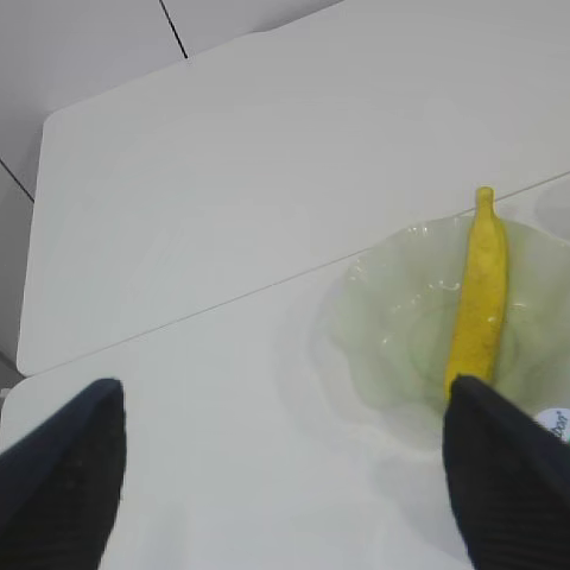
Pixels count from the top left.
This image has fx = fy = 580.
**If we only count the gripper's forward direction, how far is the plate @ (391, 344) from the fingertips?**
~38.0 cm

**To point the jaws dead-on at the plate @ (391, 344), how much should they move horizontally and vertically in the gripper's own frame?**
right: 10.5 cm, then down: 19.1 cm

